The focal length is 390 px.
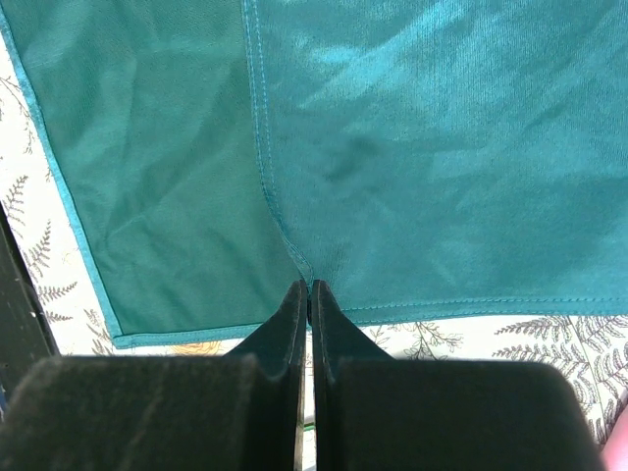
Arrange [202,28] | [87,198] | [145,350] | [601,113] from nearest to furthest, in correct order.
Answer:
[601,113] → [202,28] → [87,198] → [145,350]

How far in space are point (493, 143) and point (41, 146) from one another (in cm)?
25.0

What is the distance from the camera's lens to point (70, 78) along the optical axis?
0.21 metres

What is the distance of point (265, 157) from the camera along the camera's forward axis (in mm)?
200

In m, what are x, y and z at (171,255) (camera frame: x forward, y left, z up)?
(0.228, 0.085, -0.009)

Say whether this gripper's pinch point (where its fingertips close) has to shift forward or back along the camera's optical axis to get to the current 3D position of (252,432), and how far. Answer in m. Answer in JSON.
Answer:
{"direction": "back", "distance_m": 0.111}

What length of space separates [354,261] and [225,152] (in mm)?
89

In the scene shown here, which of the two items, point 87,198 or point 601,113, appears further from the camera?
point 87,198

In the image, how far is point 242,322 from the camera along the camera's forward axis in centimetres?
23.0

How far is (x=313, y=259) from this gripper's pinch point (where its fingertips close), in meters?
0.06

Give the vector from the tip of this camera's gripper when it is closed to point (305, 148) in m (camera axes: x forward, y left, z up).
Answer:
(0.043, 0.003, 0.065)

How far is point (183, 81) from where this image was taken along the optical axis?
0.20 meters

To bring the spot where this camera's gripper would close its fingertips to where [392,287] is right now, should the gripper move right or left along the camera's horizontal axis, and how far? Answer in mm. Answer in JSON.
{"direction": "right", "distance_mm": 42}

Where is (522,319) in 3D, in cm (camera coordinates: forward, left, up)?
(19.4, -10.5, -4.0)

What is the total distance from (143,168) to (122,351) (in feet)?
0.42

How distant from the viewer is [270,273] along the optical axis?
0.22 metres

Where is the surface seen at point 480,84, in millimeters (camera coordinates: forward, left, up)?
(171, -74, 69)

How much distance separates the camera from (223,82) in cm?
19.4

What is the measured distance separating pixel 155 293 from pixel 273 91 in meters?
0.14

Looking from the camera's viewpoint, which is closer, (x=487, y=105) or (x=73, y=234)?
(x=487, y=105)

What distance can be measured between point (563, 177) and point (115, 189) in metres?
0.24

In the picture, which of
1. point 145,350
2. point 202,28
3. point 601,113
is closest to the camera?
point 601,113

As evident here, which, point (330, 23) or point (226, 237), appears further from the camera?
point (226, 237)

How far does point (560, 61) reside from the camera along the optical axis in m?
0.16

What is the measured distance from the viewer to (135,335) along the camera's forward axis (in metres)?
0.25

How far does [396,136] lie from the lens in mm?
183

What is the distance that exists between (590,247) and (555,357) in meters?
0.06
